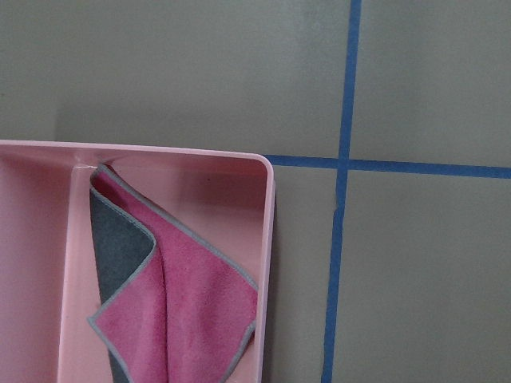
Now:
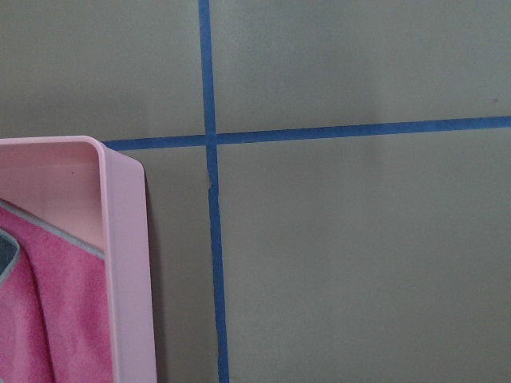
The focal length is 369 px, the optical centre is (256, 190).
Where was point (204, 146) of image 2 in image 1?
[335, 169]
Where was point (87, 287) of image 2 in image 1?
[210, 287]
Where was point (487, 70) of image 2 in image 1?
out of view
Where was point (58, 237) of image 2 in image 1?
[189, 237]
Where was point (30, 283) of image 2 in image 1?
[161, 276]
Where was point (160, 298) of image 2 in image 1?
[275, 307]
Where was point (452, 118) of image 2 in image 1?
out of view
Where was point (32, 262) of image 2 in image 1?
[163, 257]
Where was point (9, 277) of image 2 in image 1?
[145, 268]
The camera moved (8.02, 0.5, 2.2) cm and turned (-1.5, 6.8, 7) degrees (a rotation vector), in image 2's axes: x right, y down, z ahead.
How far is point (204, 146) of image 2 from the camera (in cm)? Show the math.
Match in image 1: (335, 169)
Lens distortion: small
With the camera's turn undone = (335, 169) rotated by (1.5, -6.8, -7) degrees = (287, 153)
Shift in x = 287 − 204 = 83 px
Pixels from centre = 287 − 256 = 31 px
Depth = (focal length × move right − pixels from centre × move ahead) ÷ shift = (369 × 8.02 − 31 × 2.2) ÷ 83 = (2959.38 − 68.2) ÷ 83 = 2891.18 ÷ 83 = 34.8 cm
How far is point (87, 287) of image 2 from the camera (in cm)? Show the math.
Match in image 1: (210, 287)
Lens distortion: small
With the camera's turn undone = (210, 287) rotated by (1.5, -6.8, -7) degrees = (177, 286)
Shift in x = 177 − 87 = 90 px
Pixels from centre = 177 − 256 = -79 px
Depth = (focal length × move right − pixels from centre × move ahead) ÷ shift = (369 × 8.02 − (-79) × 2.2) ÷ 90 = (2959.38 − (-173.8)) ÷ 90 = 3133.18 ÷ 90 = 34.8 cm
